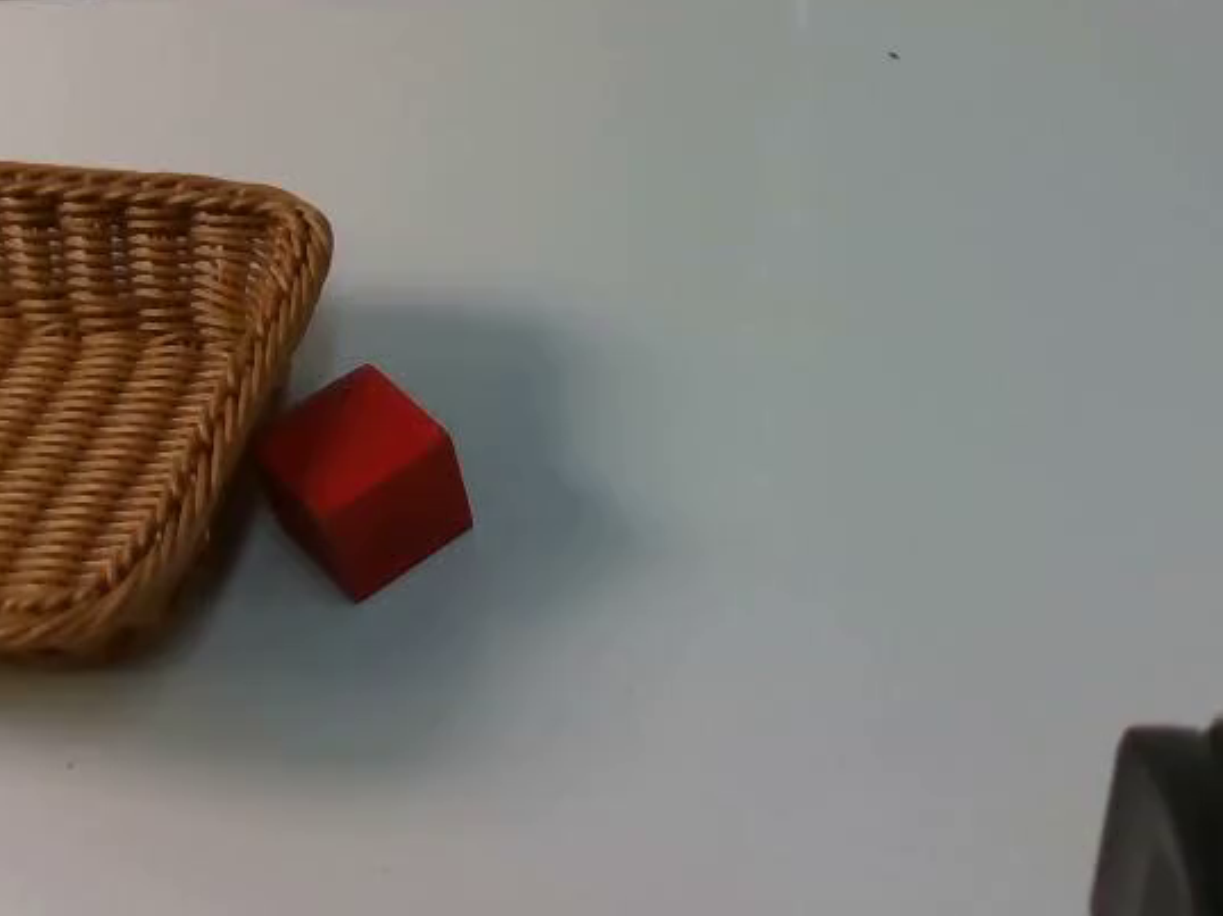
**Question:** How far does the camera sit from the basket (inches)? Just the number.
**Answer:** 21.3

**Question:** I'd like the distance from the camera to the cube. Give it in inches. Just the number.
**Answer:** 17.7

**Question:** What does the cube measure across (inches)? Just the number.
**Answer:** 2.6

